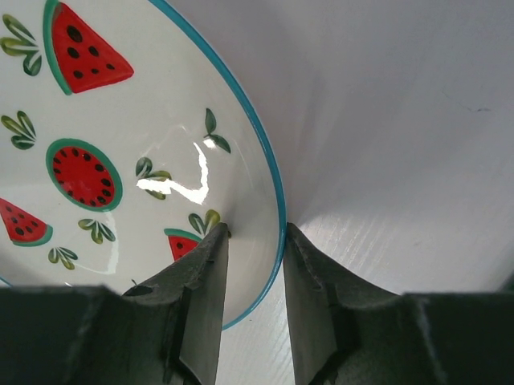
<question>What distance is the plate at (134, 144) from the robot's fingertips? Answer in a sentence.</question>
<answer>The straight-line distance between the gripper tips and the plate at (134, 144) is 6.5 centimeters.</answer>
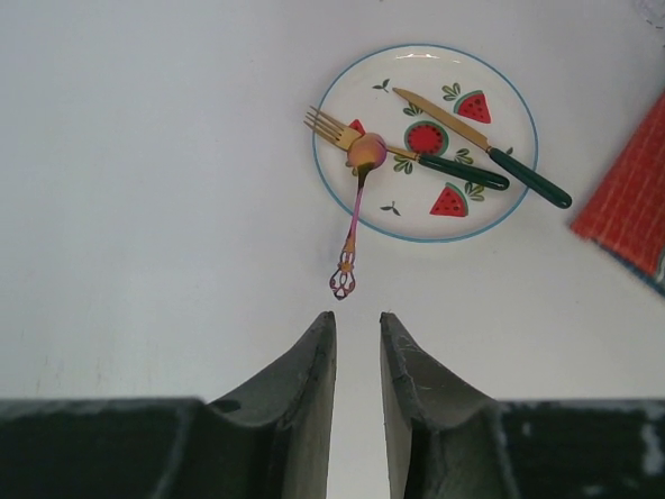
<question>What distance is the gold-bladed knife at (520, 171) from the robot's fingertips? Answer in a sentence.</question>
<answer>The straight-line distance between the gripper tips and the gold-bladed knife at (520, 171) is 29.2 centimeters.</answer>
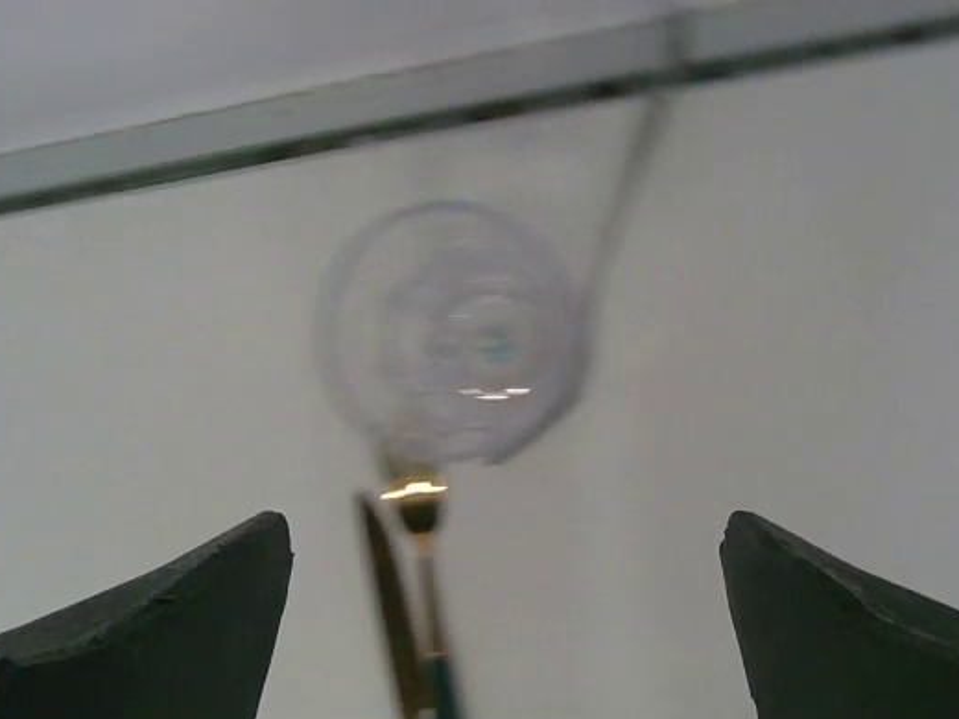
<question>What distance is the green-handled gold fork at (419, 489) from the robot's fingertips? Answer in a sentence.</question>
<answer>The straight-line distance between the gripper tips and the green-handled gold fork at (419, 489) is 18.9 centimeters.</answer>
